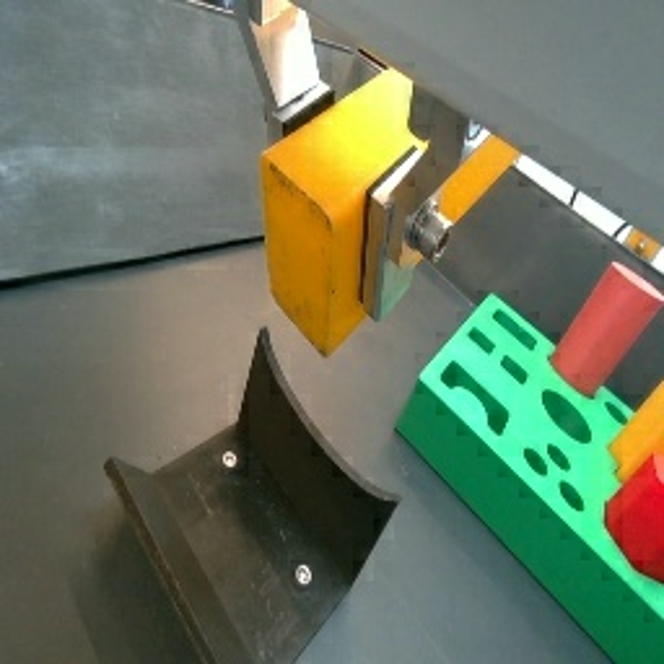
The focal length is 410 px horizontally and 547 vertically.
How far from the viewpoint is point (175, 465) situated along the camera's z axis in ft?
0.868

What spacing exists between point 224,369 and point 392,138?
0.250 metres

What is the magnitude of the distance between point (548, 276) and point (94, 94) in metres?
0.555

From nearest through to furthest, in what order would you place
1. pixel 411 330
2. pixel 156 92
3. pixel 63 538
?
pixel 63 538
pixel 156 92
pixel 411 330

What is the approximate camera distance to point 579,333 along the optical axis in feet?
1.395

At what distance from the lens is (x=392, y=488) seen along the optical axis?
1.080 feet

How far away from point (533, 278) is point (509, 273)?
0.100ft

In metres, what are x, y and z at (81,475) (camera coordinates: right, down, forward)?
(-0.149, 0.066, 0.246)

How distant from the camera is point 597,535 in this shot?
0.996ft

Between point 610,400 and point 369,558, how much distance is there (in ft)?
1.133

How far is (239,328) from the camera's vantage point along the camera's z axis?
1.253 feet

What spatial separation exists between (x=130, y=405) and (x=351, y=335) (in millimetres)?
229

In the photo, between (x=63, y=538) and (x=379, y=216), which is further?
(x=63, y=538)

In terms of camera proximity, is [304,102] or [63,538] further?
[63,538]

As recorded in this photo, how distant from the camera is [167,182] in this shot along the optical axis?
0.407 meters

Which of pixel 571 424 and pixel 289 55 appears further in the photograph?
pixel 571 424

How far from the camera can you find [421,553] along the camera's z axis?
11.80 inches

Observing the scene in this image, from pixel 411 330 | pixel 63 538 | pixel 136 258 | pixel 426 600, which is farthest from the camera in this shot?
pixel 411 330

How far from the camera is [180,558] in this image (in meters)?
0.214

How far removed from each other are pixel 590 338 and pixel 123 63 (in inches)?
20.23

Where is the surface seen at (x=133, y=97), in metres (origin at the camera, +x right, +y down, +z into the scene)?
(-0.187, -0.172, 0.392)

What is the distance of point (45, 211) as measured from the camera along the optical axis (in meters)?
0.329

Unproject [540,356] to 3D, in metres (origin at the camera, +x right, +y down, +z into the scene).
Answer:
(0.245, 0.021, 0.456)
